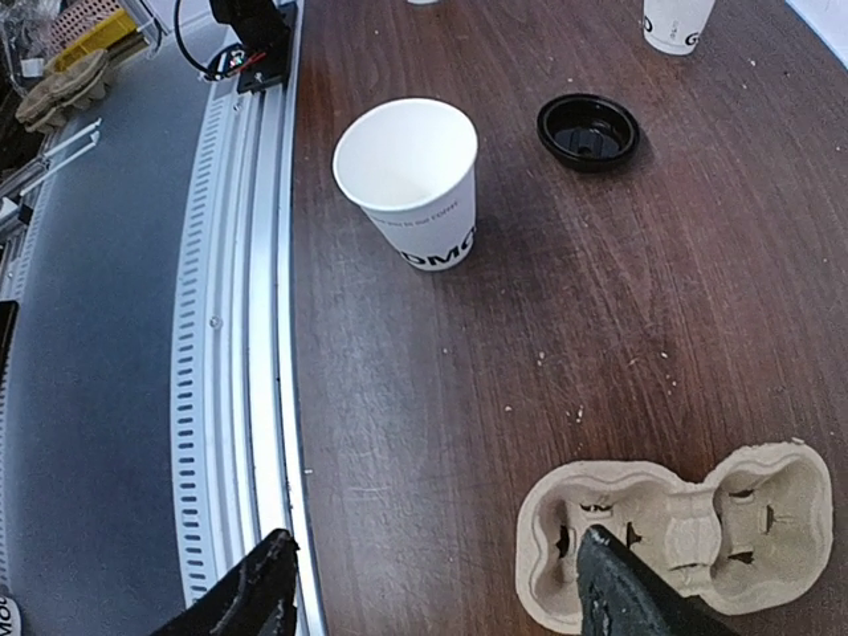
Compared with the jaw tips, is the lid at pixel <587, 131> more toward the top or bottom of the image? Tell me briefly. The lid at pixel <587, 131> is closer to the top edge than the jaw tips.
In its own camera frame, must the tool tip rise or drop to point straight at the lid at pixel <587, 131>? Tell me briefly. Up, in the image.
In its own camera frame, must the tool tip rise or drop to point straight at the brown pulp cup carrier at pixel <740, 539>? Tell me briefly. Down, in the image.
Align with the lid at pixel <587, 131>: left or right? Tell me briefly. Right for the lid at pixel <587, 131>.
